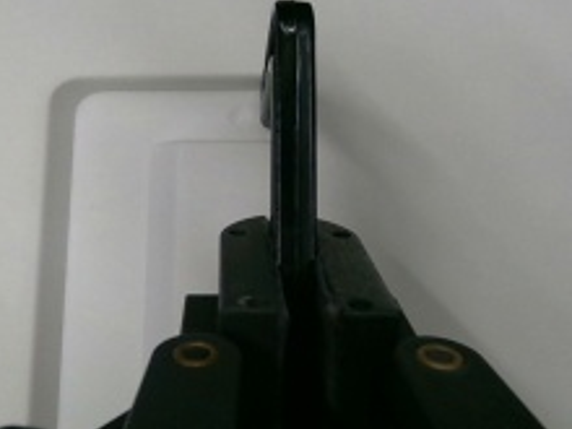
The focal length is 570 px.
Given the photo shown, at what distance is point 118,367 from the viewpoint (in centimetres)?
11.5

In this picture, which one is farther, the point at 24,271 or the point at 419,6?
the point at 419,6

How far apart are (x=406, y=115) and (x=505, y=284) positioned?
1.68 inches

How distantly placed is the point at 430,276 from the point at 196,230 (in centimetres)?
5.1

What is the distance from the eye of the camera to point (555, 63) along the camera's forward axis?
0.14 m

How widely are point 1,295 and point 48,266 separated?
0.037ft

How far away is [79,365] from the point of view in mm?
115

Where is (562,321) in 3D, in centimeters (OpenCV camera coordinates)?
(5.6, 2.2, 12.1)

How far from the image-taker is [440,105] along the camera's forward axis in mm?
134

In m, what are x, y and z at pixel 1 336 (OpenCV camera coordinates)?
(-0.060, 0.026, 0.113)

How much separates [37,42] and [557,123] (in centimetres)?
12.3

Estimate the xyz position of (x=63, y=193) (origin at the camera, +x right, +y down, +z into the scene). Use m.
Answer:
(-0.051, -0.005, 0.126)

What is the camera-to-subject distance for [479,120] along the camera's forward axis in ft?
0.44

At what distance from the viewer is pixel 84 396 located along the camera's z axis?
4.47 inches

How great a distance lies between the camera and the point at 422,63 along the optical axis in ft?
0.45

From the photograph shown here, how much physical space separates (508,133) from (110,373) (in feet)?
0.34

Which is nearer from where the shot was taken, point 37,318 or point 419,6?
point 37,318

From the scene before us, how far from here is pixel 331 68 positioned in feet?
0.44

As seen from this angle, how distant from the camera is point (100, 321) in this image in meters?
0.12

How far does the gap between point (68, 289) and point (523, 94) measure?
112 millimetres
